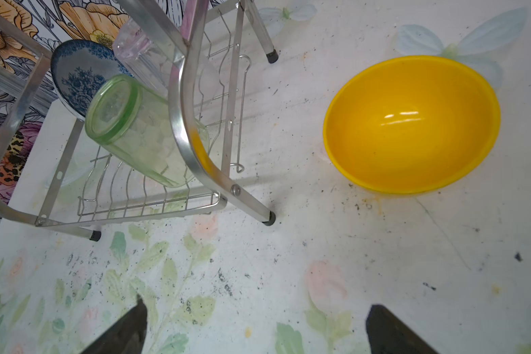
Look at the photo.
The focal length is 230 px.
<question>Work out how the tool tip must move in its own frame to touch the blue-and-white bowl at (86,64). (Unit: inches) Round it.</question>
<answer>10in to the left, then 3in up, then 13in forward.</answer>
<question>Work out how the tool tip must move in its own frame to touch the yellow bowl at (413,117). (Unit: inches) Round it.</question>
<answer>6in to the right, then 2in up, then 6in forward.</answer>
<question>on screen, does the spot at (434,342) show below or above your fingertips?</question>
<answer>Below.</answer>
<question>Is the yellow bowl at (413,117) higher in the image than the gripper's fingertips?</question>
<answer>Yes.</answer>
